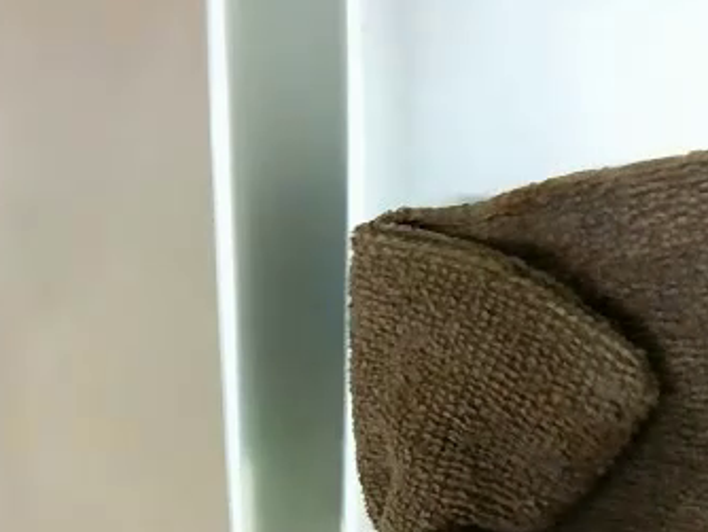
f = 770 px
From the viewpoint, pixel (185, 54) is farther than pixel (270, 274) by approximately four centimetres.
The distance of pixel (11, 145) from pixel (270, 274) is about eighteen centimetres.
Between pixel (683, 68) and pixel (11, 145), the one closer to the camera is pixel (683, 68).
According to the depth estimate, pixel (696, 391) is eleven centimetres from the camera.
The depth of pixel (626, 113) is thirteen centimetres.
